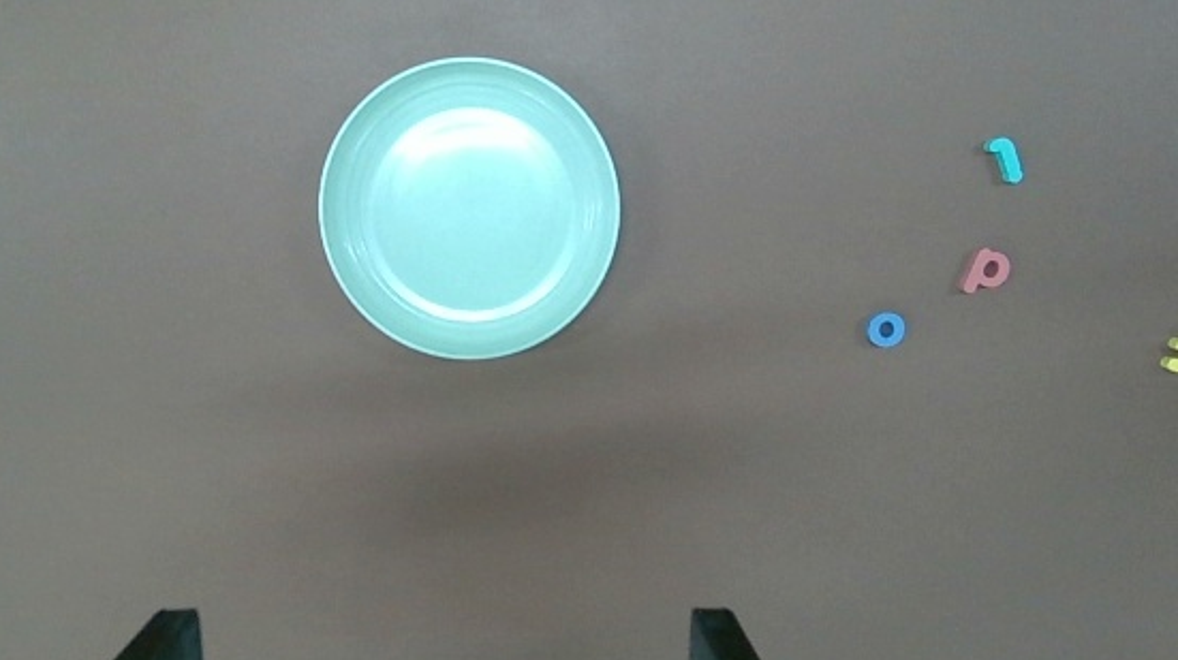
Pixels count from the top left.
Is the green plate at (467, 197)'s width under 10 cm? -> No.
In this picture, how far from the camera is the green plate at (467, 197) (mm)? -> 560 mm.
